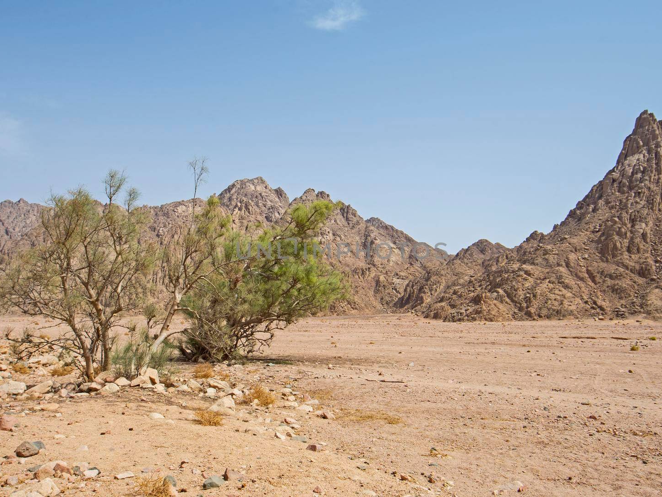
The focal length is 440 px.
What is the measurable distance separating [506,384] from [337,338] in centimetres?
2012

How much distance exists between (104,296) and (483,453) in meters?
9.33

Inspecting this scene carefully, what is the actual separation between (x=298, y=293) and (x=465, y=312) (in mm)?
34330

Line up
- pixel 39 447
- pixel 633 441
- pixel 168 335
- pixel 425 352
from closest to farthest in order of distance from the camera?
pixel 39 447 → pixel 633 441 → pixel 168 335 → pixel 425 352

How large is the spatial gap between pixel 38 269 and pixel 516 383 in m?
12.2

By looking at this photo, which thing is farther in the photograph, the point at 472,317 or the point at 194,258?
the point at 472,317

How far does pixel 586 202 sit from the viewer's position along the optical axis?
2441 inches

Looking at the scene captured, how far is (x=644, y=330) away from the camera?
29766 millimetres

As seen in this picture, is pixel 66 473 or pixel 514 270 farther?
pixel 514 270

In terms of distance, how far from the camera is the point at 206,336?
1627 centimetres

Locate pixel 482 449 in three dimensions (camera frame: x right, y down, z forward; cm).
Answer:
(237, 315, 690)

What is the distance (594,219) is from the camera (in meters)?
54.9

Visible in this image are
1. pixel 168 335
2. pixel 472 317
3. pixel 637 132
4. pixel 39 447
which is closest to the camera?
pixel 39 447

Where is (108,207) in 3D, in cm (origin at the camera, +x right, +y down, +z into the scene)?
(-527, -97, 1062)

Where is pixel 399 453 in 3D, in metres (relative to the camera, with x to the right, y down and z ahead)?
(1.03, 3.08, 6.64)

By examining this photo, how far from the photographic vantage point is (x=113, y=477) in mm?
4895

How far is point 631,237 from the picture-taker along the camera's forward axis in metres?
49.0

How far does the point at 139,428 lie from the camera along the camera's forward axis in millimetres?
6707

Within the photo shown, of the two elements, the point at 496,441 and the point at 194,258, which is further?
the point at 194,258

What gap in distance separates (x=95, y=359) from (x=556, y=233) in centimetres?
6294

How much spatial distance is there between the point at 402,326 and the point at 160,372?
3502 cm

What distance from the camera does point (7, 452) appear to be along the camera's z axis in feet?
17.8

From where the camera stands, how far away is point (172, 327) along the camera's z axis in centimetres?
3679
